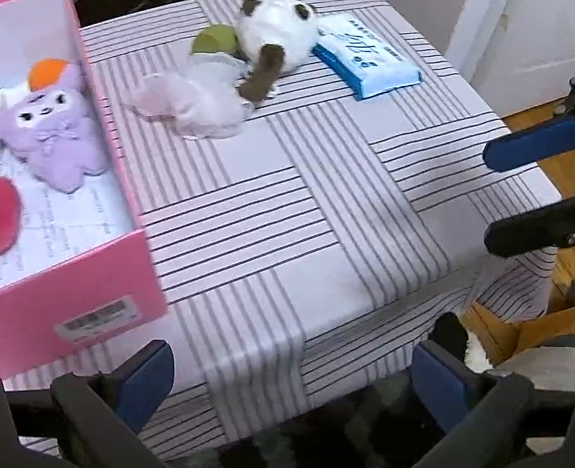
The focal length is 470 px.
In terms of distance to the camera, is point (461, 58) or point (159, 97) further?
point (461, 58)

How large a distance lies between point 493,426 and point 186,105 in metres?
0.32

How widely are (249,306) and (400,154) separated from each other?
0.18 metres

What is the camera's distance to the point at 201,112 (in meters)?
0.35

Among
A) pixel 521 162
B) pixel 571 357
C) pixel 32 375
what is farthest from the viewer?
pixel 571 357

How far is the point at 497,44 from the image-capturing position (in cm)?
99.9

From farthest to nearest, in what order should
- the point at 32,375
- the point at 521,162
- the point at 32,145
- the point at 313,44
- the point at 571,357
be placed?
1. the point at 571,357
2. the point at 313,44
3. the point at 32,145
4. the point at 32,375
5. the point at 521,162

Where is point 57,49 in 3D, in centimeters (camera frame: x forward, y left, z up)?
(36.8, 21.0, 16.8)

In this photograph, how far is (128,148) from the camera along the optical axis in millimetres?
360

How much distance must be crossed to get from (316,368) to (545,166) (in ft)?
4.13

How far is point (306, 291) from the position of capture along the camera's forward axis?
31.3 cm

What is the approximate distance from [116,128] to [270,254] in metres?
0.17

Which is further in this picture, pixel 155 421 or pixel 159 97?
pixel 159 97

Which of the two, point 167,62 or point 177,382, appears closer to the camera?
point 177,382

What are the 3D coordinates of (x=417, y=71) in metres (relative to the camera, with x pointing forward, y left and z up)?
(0.431, -0.128, 0.160)

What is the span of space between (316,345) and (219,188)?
0.14 m

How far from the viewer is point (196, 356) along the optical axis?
281mm

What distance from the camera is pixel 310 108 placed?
15.81 inches

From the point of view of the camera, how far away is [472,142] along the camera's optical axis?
0.40m

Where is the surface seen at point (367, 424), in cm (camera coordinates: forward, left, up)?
(50.6, -9.3, -22.0)

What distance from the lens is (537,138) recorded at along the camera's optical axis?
7.91 inches

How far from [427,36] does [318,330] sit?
3.120 feet

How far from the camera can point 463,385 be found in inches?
4.00
